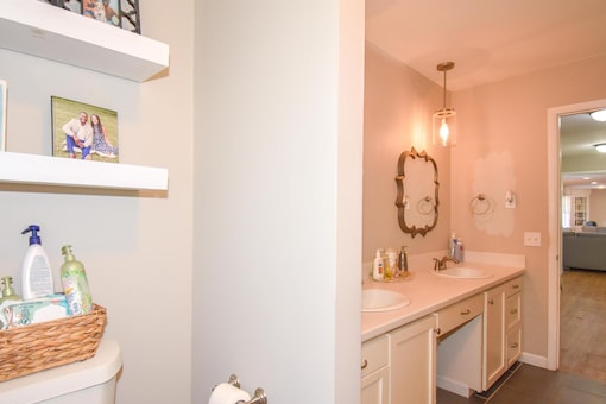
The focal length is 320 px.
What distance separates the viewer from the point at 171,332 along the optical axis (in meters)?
1.21

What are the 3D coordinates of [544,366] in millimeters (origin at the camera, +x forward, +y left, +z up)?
(2791, -1972, -1362)

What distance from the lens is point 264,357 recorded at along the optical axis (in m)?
0.98

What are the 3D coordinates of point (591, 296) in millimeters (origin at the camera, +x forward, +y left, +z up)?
(5298, -4370, -1461)

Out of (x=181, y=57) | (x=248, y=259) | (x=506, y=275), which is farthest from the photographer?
(x=506, y=275)

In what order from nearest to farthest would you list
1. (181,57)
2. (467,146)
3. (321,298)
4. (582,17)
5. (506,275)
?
(321,298) → (181,57) → (582,17) → (506,275) → (467,146)

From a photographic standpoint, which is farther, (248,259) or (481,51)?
(481,51)

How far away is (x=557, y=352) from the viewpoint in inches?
110

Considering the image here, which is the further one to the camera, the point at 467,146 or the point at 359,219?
the point at 467,146

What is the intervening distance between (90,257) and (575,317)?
17.3 feet

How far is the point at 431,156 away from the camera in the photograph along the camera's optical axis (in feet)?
9.85

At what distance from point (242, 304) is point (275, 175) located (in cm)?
44

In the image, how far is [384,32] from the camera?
2.25 metres

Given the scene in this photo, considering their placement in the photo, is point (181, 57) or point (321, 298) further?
point (181, 57)

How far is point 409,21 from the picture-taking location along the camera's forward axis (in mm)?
2130

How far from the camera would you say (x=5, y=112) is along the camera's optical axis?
2.64ft

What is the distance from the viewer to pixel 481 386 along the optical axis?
2.23 metres

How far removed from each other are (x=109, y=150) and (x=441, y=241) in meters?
2.85

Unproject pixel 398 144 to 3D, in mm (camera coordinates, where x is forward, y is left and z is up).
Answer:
(2604, -726, 440)

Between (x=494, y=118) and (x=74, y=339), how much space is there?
3.45 m

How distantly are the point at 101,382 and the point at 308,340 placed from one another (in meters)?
0.56

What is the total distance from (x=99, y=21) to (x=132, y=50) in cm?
10

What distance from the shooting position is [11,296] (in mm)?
761
